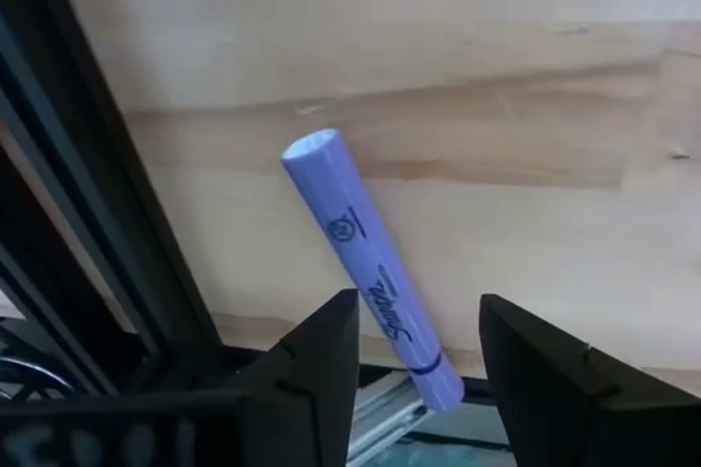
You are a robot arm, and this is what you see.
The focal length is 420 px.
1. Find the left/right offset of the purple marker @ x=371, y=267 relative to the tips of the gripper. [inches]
Left by 0.6 inches.
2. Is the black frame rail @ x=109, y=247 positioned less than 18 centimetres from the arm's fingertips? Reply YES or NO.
YES.
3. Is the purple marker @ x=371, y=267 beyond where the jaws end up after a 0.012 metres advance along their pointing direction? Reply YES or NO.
YES.
